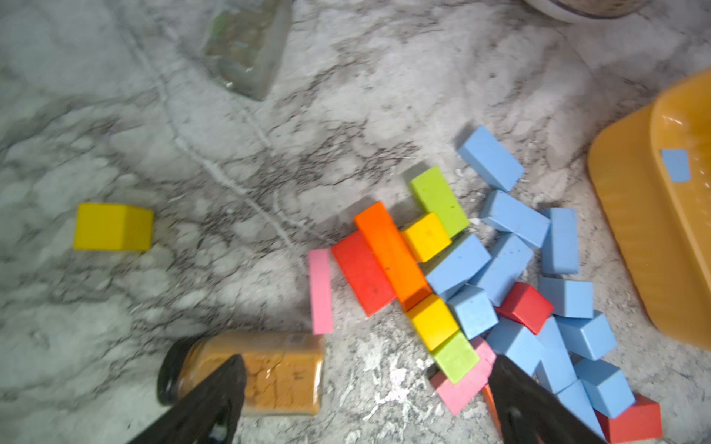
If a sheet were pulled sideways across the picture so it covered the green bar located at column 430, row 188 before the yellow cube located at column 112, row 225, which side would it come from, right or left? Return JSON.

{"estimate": "right"}

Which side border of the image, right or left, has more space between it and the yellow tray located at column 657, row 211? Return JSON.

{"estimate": "left"}

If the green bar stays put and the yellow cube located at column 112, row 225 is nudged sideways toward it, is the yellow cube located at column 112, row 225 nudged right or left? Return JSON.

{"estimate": "right"}

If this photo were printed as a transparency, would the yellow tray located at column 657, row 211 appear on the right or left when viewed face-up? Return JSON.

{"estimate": "right"}

